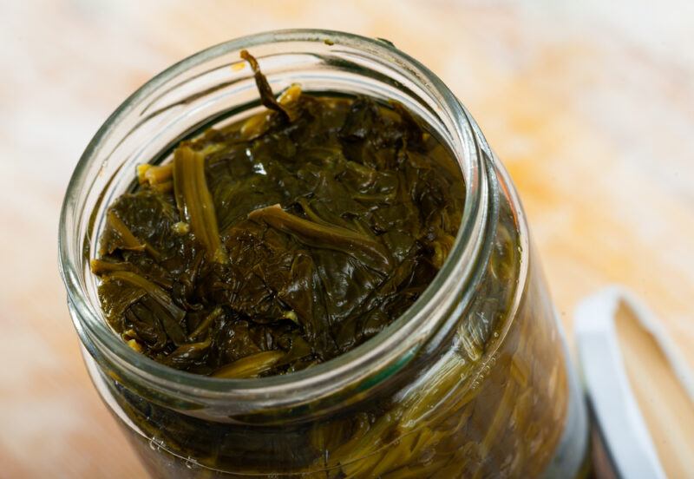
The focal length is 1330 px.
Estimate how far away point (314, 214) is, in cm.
23.0
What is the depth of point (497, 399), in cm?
22.7
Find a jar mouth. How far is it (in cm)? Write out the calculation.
Position in the image: (332, 370)
Endpoints: (75, 318), (488, 186)
Apparent size = sqrt((488 - 75)**2 + (318 - 186)**2) = 434 px
Real size ~ 6.8 cm
Depth = focal length * real size / apparent size = 1330 * 6.8 / 434 = 20.8 cm
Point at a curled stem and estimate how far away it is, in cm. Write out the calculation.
Position in the image: (196, 200)
Endpoints: (180, 147), (215, 261)
Apparent size = sqrt((215 - 180)**2 + (261 - 147)**2) = 119 px
Real size ~ 2.1 cm
Depth = focal length * real size / apparent size = 1330 * 2.1 / 119 = 23.5 cm
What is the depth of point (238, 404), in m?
0.203
